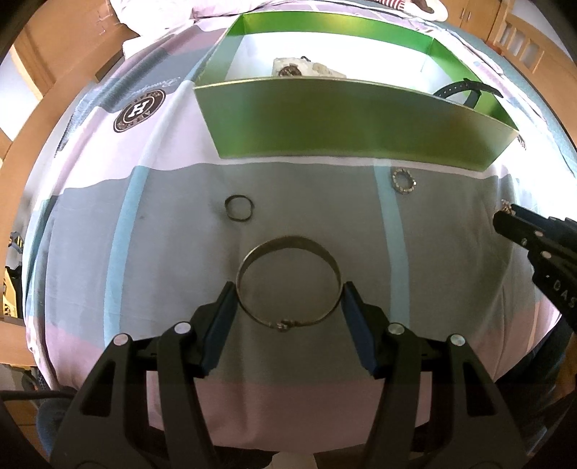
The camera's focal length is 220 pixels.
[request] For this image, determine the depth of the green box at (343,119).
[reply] Approx. 5.1 in.
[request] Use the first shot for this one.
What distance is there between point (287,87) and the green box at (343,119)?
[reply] Approx. 1.7 in.
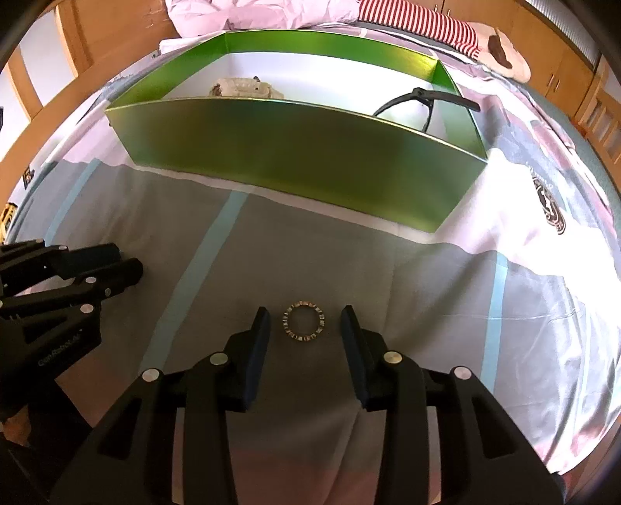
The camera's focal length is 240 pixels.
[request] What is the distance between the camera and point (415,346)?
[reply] Approx. 4.6 in.
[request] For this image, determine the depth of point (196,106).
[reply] Approx. 4.3 in.
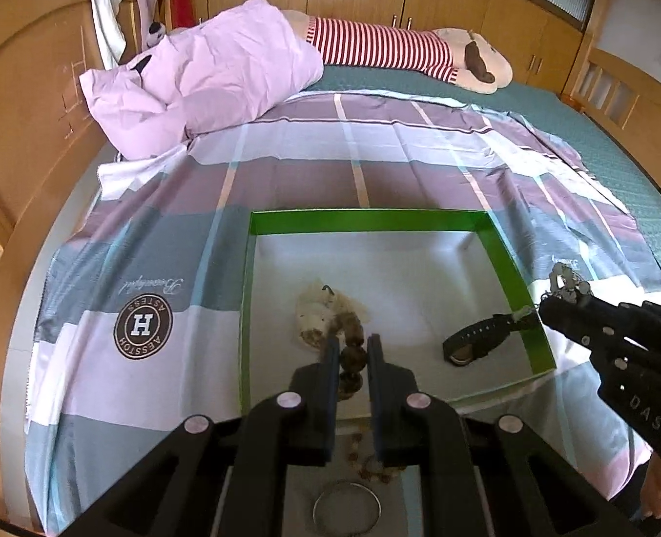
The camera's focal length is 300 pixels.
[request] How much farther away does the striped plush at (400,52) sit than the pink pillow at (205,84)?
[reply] Approx. 12.7 in.
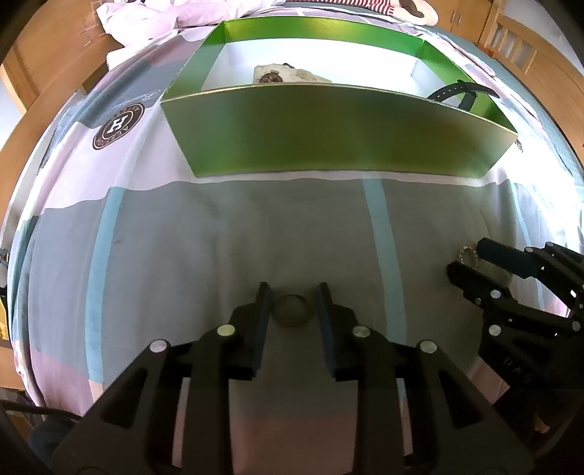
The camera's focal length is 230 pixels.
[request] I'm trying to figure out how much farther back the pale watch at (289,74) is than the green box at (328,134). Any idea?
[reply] Approx. 1.2 in.
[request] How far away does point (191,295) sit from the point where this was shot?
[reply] Approx. 4.8 in.
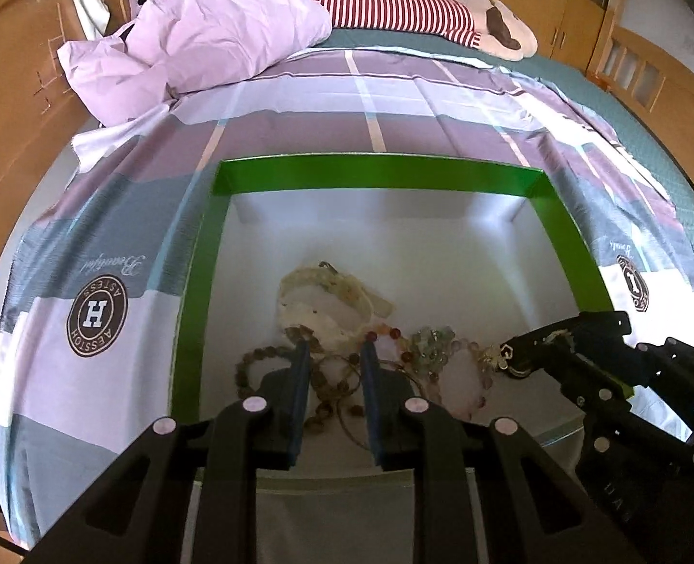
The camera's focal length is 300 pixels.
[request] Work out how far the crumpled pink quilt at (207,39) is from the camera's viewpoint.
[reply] Approx. 13.1 in.
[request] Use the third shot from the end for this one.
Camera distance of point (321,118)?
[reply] Approx. 22.4 in.
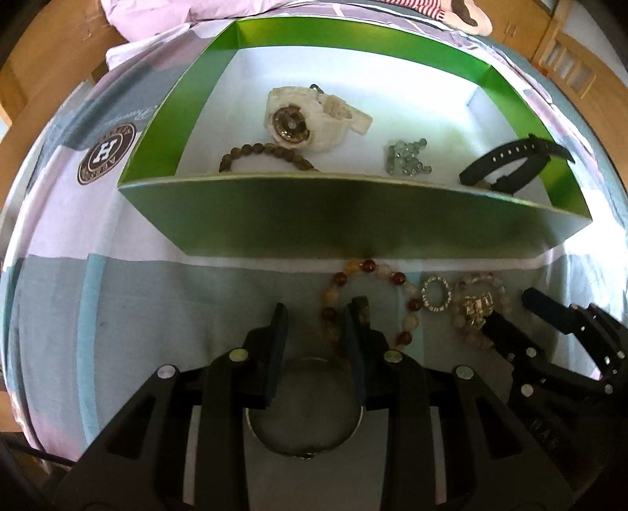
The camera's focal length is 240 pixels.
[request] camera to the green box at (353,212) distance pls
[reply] Approx. 3.4 in.
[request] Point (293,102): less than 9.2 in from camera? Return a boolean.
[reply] True
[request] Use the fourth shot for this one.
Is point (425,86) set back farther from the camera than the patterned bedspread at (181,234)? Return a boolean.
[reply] True
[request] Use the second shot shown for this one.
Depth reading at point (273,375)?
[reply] Approx. 4.4 in.
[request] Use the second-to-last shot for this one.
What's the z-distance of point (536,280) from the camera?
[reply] Approx. 9.1 in.
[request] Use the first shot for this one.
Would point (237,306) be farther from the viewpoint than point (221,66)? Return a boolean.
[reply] False
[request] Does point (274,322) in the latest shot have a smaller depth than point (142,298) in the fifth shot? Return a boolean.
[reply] True
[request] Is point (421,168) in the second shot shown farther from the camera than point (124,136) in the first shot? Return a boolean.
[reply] False
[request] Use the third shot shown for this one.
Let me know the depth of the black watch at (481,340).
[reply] Approx. 10.1 in.
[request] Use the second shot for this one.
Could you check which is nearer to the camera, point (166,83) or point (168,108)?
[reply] Point (168,108).
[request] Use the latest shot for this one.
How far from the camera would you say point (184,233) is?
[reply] Approx. 3.9 in.
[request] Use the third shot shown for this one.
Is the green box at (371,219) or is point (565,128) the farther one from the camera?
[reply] Point (565,128).
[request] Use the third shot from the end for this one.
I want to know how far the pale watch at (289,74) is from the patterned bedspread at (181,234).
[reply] Approx. 6.1 in.
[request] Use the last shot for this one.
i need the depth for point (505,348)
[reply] Approx. 3.7 in.
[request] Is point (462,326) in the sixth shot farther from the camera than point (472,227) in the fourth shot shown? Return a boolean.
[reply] False
